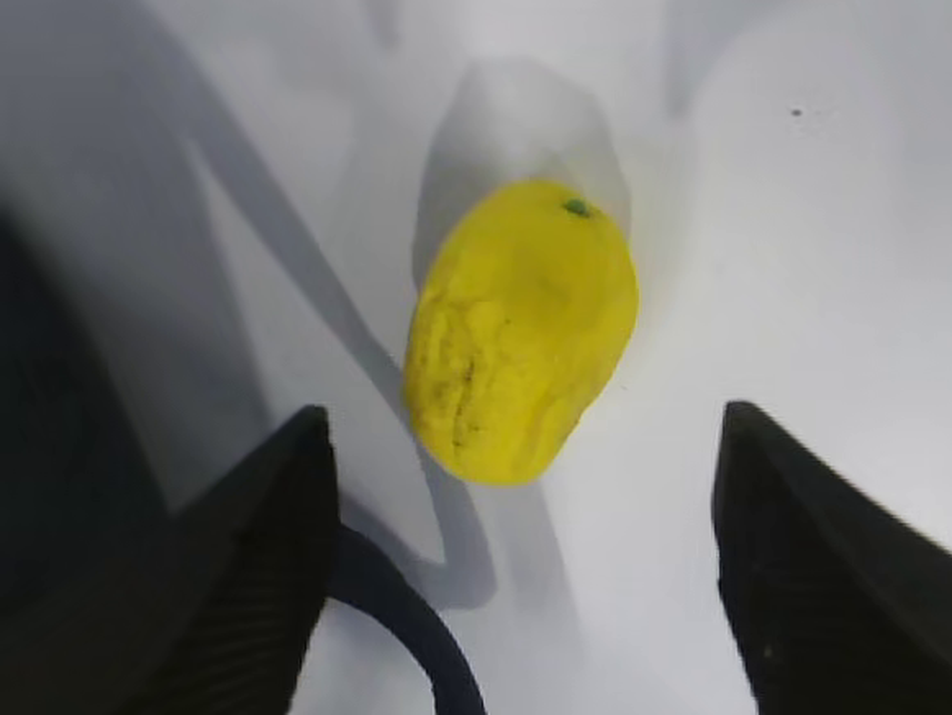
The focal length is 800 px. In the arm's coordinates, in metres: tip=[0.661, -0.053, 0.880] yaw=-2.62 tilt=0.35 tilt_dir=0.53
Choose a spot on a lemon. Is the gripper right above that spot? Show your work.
Lemon: pixel (521, 327)
Where the gripper would land: (596, 322)
Offset right in the picture ≈ -0.014 m
Offset up in the picture ≈ -0.001 m
Picture right, in the arm's axes = (cos(yaw), sin(yaw)) = (cos(-2.62), sin(-2.62)) = (-0.867, -0.498)
Picture up, in the arm's axes = (-sin(yaw), cos(yaw)) = (0.498, -0.867)
Move = offset right · picture right + offset up · picture up = -0.014 · (-0.867, -0.498) + (-0.001) · (0.498, -0.867) = (0.012, 0.008) m
Goal = tip + move = (0.661, -0.053) + (0.012, 0.008) = (0.673, -0.045) m
Length of the move = √(0.012² + 0.008²) = 0.014 m
Lined up (within 0.02 m)? 0.014 < 0.02, so yes
